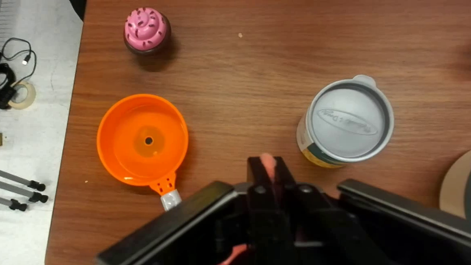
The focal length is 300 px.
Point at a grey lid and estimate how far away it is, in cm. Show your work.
Pixel: (348, 122)
Opposite edges: (326, 86), (375, 154)
Span in the image = sqrt((375 - 326)^2 + (154 - 86)^2) = 84 px
True span ≈ 6.6 cm
Depth = focal length * true span / span in the image = 300 * 6.6 / 84 = 23.6 cm
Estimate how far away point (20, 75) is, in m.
1.208
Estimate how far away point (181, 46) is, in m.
0.332
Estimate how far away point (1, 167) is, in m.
1.153
